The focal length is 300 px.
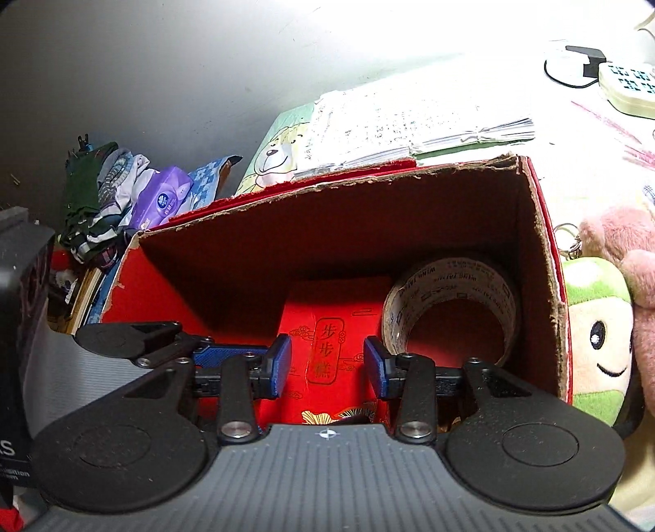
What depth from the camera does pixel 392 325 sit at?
0.174 metres

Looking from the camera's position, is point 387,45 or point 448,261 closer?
point 448,261

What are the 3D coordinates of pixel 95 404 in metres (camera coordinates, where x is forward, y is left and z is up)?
(0.050, 0.056, -0.033)

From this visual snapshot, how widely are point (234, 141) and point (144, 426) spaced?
67.5 cm

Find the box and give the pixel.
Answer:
(540, 246)

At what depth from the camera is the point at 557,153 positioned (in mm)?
231

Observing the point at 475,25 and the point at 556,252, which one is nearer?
the point at 556,252

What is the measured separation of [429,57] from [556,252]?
45.3 cm

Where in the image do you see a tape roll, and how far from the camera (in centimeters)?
(446, 287), 20.2 centimeters

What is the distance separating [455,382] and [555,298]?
0.041 metres

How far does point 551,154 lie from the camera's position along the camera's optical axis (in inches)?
9.21

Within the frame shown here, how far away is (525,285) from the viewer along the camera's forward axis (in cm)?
12.9

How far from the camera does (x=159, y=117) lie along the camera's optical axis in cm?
57.0

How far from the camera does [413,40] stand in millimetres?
365

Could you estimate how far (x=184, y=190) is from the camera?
542 millimetres

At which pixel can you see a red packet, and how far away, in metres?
(328,327), 0.201 metres

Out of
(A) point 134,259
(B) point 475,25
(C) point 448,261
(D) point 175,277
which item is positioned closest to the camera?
(C) point 448,261

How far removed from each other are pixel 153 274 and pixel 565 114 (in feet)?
1.555

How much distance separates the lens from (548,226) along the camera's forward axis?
0.278 feet

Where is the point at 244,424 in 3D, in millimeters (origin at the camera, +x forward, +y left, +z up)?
(56, 18, -33)
